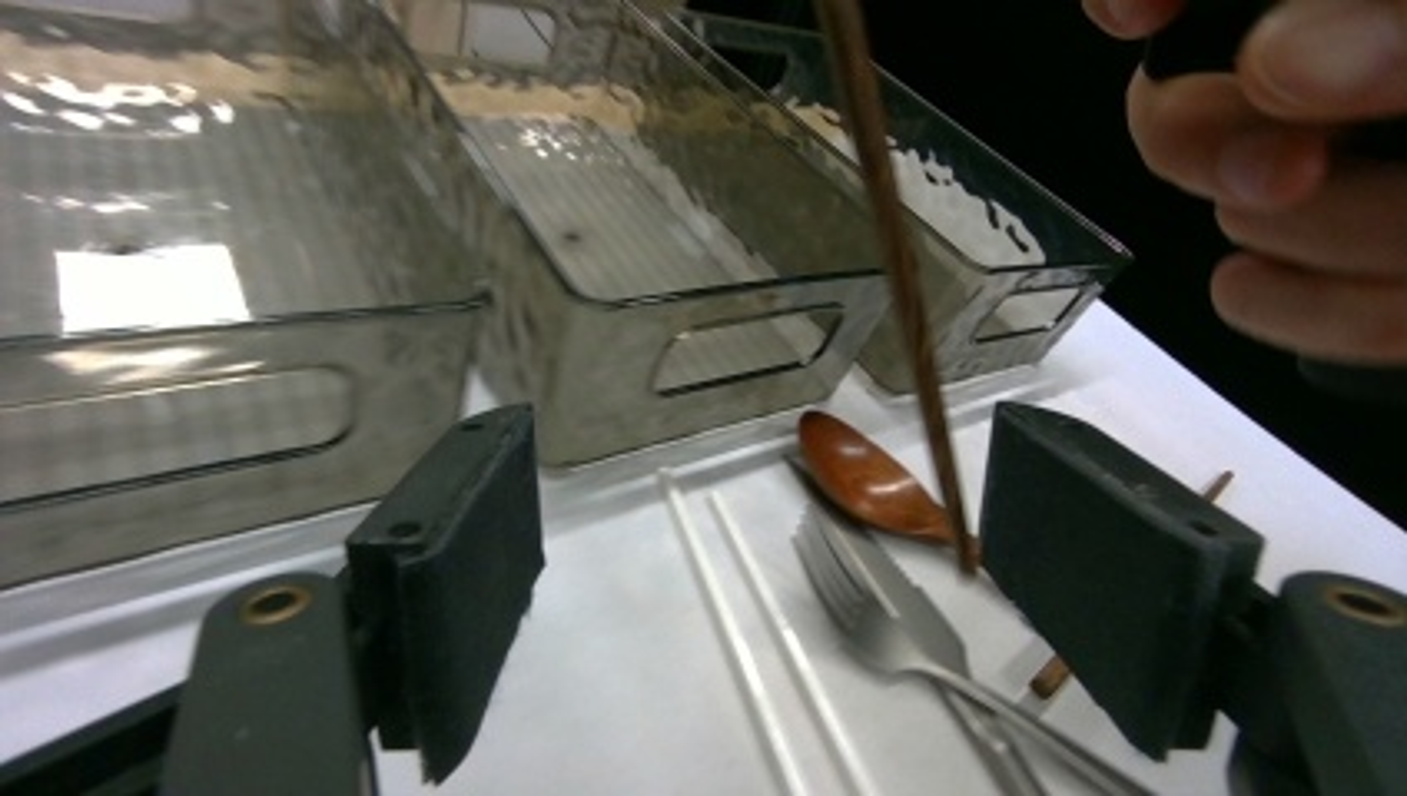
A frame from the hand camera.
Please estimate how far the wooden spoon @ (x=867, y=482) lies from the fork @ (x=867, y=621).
0.056 m
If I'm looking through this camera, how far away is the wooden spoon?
0.276 m
